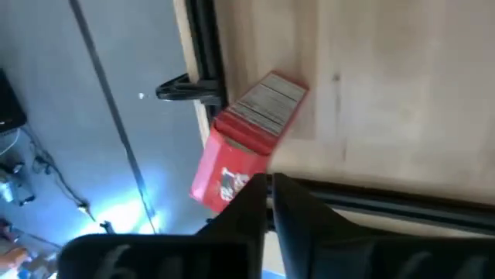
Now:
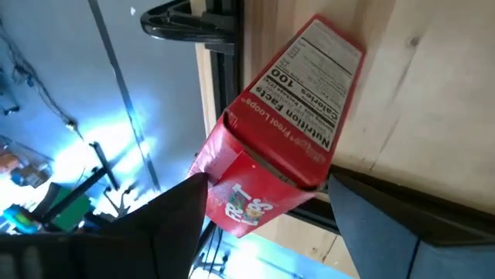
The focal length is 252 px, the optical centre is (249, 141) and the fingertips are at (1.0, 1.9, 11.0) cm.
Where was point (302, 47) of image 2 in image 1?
[262, 88]
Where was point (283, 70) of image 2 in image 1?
[248, 100]
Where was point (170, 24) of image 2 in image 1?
[176, 91]
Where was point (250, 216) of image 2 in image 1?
[237, 192]
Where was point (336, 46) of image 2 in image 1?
[286, 87]
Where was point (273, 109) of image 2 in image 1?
[242, 117]
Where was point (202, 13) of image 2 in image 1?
[197, 81]
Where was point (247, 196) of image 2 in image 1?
[232, 174]
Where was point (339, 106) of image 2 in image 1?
[286, 116]
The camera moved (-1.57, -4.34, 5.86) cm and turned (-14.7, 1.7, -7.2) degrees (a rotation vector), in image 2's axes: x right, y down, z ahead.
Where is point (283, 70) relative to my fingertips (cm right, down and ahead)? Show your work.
In image 1: (248, 100)
Lens distortion: small
With the camera's turn undone = (248, 100) rotated by (14.7, -1.7, 7.2) degrees = (250, 29)
Shift in y = 29 - 70 = -41 px
Pixels from centre = 29 - 141 = -112 px
Depth = (focal length * move down - pixels from centre * move ahead) / shift = (252 * (-4.34) - (-112) * 5.86) / (-41) = (-1093.68 - (-656.32)) / (-41) = -437.36 / (-41) = 10.7 cm
Right of the camera = (x - centre x) * depth / focal length = (283 - 249) * 10.7 / 252 = 1.4 cm
Down from the camera = (y - centre y) * depth / focal length = (70 - 141) * 10.7 / 252 = -3.0 cm
From the fingertips = (right, down, depth) - fingertips = (1.4, -3.0, 10.7) - (1.0, 1.9, 11.0) = (0.4, -4.9, -0.3) cm
Between the fingers? no
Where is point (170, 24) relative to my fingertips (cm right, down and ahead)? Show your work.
In image 1: (176, 91)
Lens distortion: small
With the camera's turn undone = (176, 91) rotated by (14.7, -1.7, 7.2) degrees = (172, 7)
Shift in y = 7 - 24 = -17 px
Pixels from centre = 7 - 141 = -134 px
Depth = (focal length * move down - pixels from centre * move ahead) / shift = (252 * (-4.34) - (-134) * 5.86) / (-17) = (-1093.68 - (-785.24)) / (-17) = -308.44 / (-17) = 18.1 cm
Right of the camera = (x - centre x) * depth / focal length = (170 - 249) * 18.1 / 252 = -5.7 cm
Down from the camera = (y - centre y) * depth / focal length = (24 - 141) * 18.1 / 252 = -8.4 cm
From the fingertips = (right, down, depth) - fingertips = (-5.7, -8.4, 18.1) - (1.0, 1.9, 11.0) = (-6.7, -10.3, 7.1) cm
Between the fingers? no
